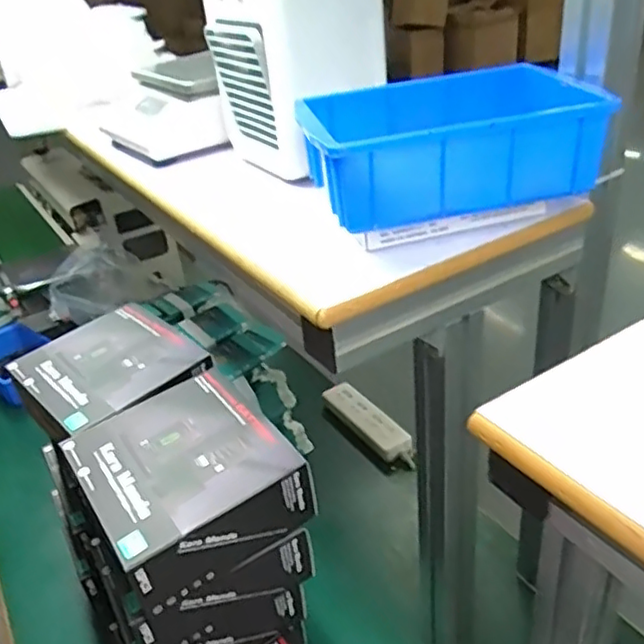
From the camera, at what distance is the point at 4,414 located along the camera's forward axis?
1.157 meters

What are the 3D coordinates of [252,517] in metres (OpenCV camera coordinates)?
(-0.054, 0.151, 0.498)

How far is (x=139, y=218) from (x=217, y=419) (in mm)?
872

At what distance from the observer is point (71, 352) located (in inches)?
26.19

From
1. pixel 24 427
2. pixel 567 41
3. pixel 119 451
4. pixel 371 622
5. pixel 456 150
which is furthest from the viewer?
pixel 24 427

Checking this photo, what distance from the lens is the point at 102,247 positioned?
1278mm

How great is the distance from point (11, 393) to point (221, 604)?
78.6 centimetres

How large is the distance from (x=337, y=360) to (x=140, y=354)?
0.974ft

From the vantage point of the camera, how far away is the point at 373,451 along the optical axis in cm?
97.1

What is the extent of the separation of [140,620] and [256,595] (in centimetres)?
10.4

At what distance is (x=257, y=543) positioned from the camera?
0.519 m

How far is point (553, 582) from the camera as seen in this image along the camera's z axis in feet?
1.428

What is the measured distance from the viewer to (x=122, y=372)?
648mm

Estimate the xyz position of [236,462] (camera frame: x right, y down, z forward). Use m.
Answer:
(-0.068, 0.112, 0.514)

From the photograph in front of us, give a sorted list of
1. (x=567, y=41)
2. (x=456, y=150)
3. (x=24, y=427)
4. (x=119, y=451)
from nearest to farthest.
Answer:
1. (x=456, y=150)
2. (x=567, y=41)
3. (x=119, y=451)
4. (x=24, y=427)

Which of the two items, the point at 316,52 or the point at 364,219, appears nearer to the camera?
the point at 364,219

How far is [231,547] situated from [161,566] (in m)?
0.060

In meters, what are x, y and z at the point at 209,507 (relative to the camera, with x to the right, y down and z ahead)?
(-0.084, 0.139, 0.482)

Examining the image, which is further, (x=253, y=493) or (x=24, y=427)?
(x=24, y=427)

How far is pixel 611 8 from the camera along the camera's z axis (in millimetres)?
442

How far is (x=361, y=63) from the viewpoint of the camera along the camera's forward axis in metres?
0.590

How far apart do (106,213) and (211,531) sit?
953 millimetres

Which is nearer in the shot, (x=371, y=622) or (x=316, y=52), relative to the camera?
(x=316, y=52)
